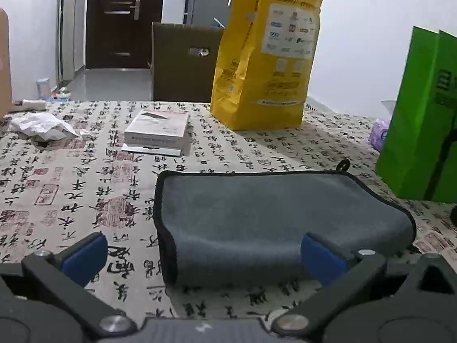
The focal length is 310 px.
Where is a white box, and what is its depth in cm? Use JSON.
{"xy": [153, 128], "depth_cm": 49.2}
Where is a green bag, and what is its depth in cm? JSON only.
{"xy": [450, 82], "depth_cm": 33.0}
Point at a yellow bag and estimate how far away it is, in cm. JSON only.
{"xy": [266, 49], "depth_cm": 50.7}
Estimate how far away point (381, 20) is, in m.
1.01
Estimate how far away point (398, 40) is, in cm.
93.8
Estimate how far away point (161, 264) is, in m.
0.26
